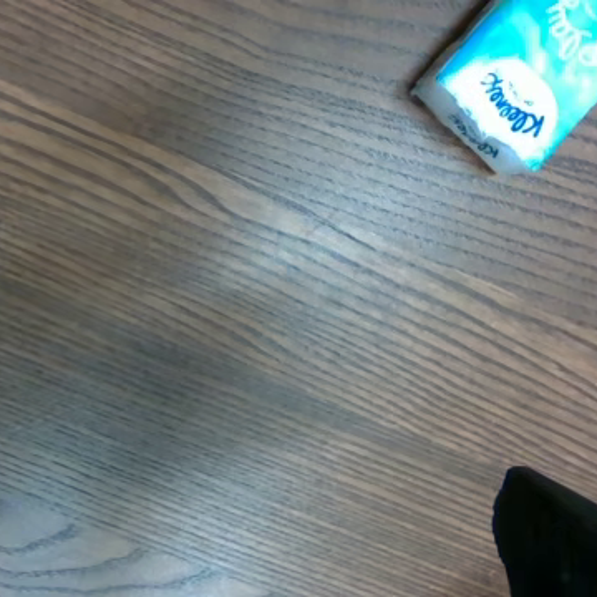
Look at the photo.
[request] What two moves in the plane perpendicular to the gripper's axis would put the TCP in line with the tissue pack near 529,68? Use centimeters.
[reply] 10.3 centimeters right, then 6.2 centimeters up
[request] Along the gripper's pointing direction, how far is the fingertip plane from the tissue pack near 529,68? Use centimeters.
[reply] 13.3 centimeters
